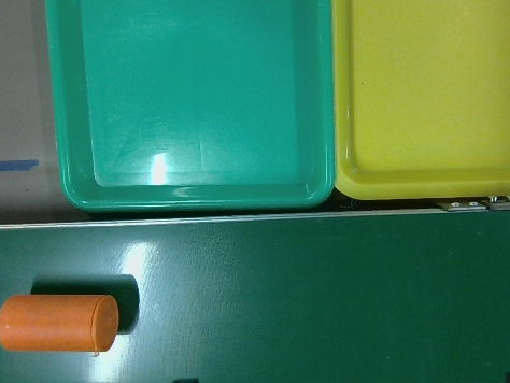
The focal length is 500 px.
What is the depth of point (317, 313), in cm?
42.6
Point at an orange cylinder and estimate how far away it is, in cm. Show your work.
Position in the image: (33, 322)
Edges: (57, 295), (57, 350)
Size in pixels = 350 - 295 = 55 px
Real size ≈ 4.4 cm
Depth = focal length * real size / size in pixels = 500 * 4.4 / 55 = 40.0 cm
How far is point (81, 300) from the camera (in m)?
0.412
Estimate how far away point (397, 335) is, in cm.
42.6
